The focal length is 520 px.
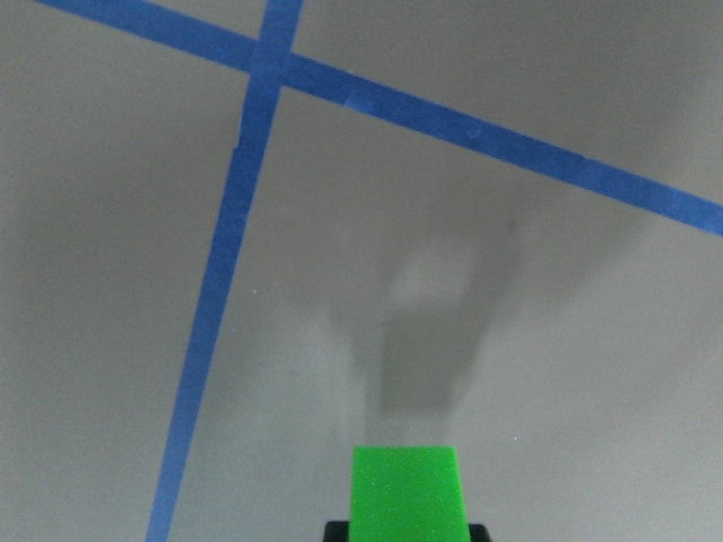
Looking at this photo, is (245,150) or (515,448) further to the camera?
(515,448)

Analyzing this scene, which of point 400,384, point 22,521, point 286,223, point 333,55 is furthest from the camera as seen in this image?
point 22,521

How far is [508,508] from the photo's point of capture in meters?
0.241

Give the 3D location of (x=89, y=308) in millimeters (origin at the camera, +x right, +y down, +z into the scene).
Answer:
(-102, 15, 196)

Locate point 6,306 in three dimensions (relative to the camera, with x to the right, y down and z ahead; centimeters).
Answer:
(-13.3, 1.4, 19.4)

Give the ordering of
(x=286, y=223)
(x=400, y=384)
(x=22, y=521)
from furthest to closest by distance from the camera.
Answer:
(x=22, y=521)
(x=400, y=384)
(x=286, y=223)

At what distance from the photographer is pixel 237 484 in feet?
0.765

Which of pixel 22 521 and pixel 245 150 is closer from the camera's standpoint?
pixel 245 150

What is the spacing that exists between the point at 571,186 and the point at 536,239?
22 mm

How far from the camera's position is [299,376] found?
210mm

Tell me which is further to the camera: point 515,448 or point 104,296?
point 515,448

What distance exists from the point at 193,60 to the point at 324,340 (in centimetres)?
10.8

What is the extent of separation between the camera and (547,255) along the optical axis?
18.9 centimetres

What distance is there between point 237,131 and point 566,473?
20.0 cm

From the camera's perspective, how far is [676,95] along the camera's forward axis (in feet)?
0.545

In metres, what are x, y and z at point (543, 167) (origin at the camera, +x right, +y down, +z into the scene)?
(0.061, -0.034, 0.175)

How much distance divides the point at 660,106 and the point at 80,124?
0.609 feet

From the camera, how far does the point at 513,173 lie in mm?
176

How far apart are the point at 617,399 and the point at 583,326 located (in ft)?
0.132

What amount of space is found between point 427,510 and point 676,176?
137 mm

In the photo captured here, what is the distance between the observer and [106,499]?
236mm

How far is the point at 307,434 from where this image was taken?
0.222 meters

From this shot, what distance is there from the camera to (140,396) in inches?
8.40
